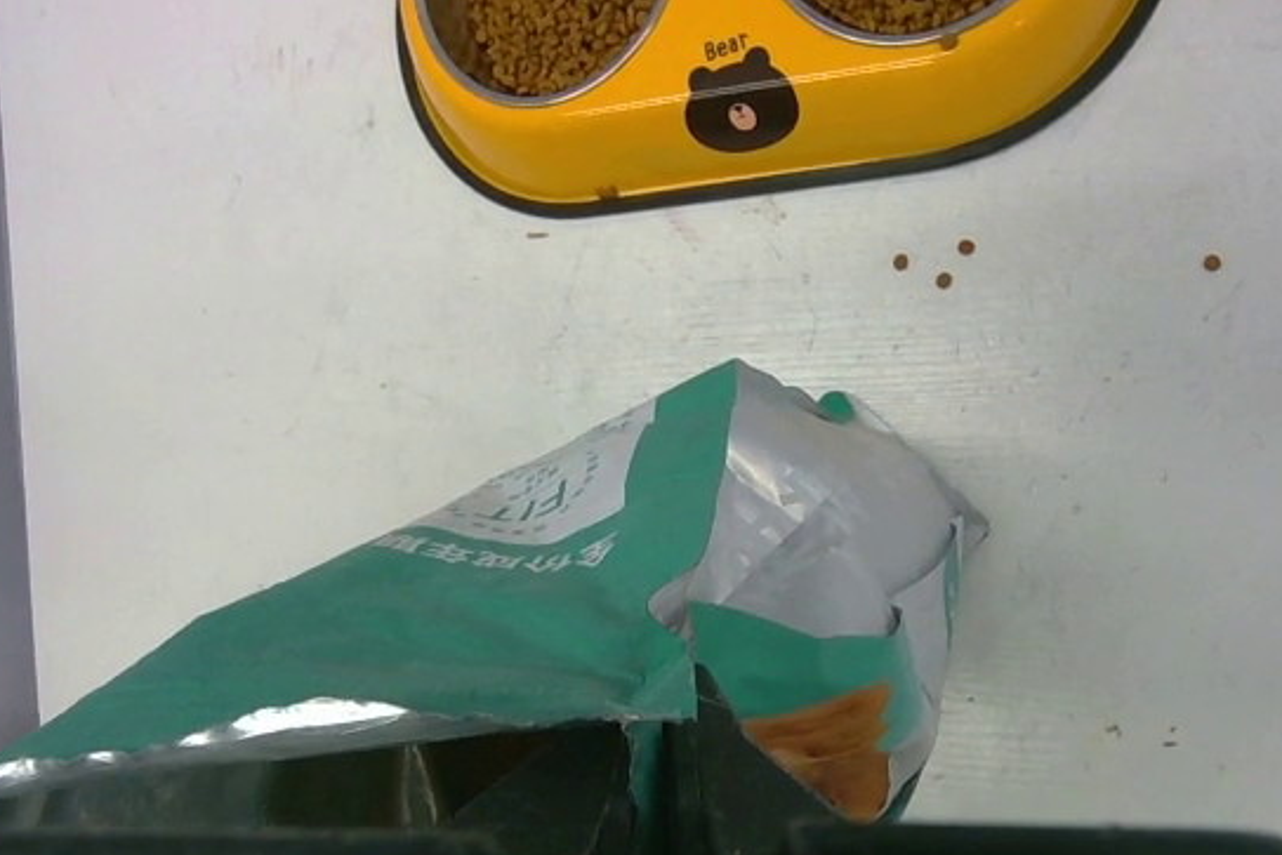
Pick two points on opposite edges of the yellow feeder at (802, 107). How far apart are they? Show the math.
Physical size ≈ 33.2 cm
Opposite edges: (415, 107), (1068, 107)
Apparent size = 1068 - 415 = 653 px
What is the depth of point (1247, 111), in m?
0.38
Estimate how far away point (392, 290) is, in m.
0.52
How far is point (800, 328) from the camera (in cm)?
44.9
